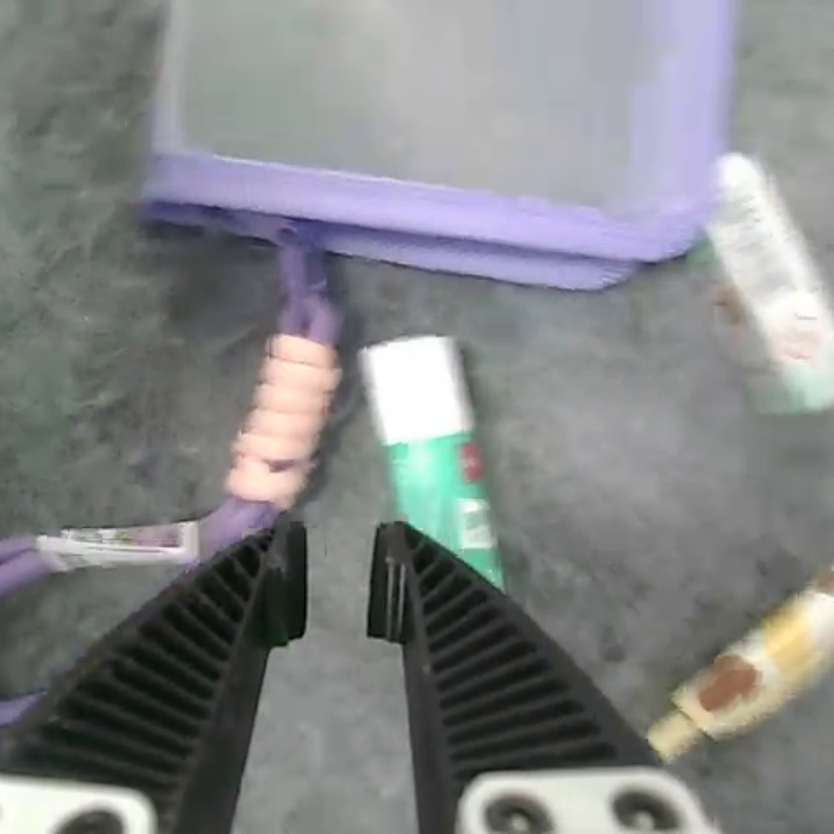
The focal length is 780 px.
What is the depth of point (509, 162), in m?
0.190
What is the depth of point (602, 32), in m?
0.193
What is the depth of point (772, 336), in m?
0.175
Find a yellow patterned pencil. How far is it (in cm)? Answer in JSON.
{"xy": [798, 642], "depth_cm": 17.9}
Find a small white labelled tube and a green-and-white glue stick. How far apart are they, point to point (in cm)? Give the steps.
Small white labelled tube: at (781, 297), depth ≈ 17.5 cm
Green-and-white glue stick: at (431, 456), depth ≈ 16.8 cm
Offset in the image plane ≈ 8.6 cm
Depth offset = 17.5 - 16.8 = 0.7 cm
Total distance = √(offset in the image plane² + depth offset²) = √(8.6² + 0.7²) = 8.6 cm
